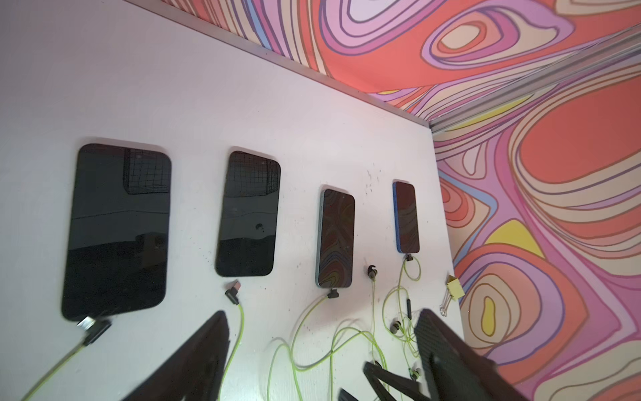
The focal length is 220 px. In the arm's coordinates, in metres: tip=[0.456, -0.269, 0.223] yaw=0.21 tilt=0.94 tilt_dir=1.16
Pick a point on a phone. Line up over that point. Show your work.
Phone: pixel (119, 229)
Where the gripper would land: (207, 283)
Offset right in the image ≈ -0.083 m
Offset up in the image ≈ 0.050 m
Image right, in the arm's axes = (cos(yaw), sin(yaw)) = (cos(0.21), sin(0.21)) = (0.978, 0.208)
Image up, in the arm's axes = (-sin(yaw), cos(yaw)) = (-0.208, 0.978)
Move = offset right * image right + offset up * image up = -0.083 * (0.978, 0.208) + 0.050 * (-0.208, 0.978) = (-0.092, 0.032) m
Target = tip + move = (0.456, -0.269) + (-0.092, 0.032) = (0.364, -0.237) m
Distance to move = sqrt((-0.092)^2 + 0.032^2) = 0.097 m
Already lined up (within 0.02 m)? 0.097 >= 0.02, so no
